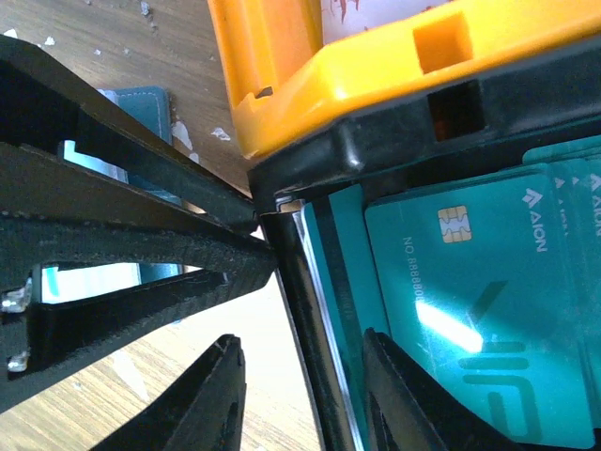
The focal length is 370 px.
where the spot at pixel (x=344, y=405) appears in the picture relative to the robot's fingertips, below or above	below
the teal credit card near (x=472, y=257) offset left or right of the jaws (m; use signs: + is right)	0.050
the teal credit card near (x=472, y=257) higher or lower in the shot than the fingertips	higher
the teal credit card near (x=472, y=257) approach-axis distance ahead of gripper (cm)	2.2
